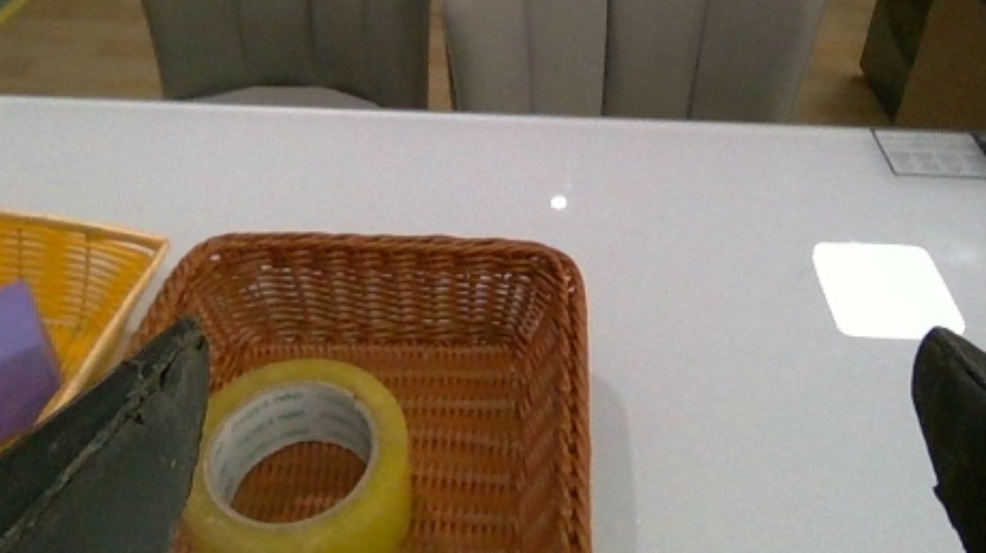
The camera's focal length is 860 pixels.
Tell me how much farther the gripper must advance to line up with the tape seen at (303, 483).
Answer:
about 237 mm
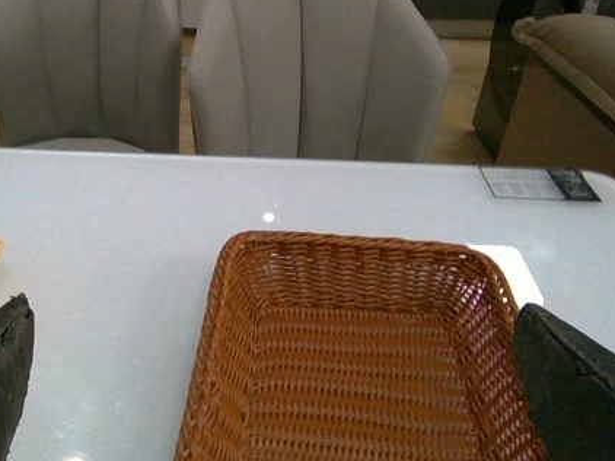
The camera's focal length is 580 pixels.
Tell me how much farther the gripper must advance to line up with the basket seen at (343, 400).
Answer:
about 252 mm
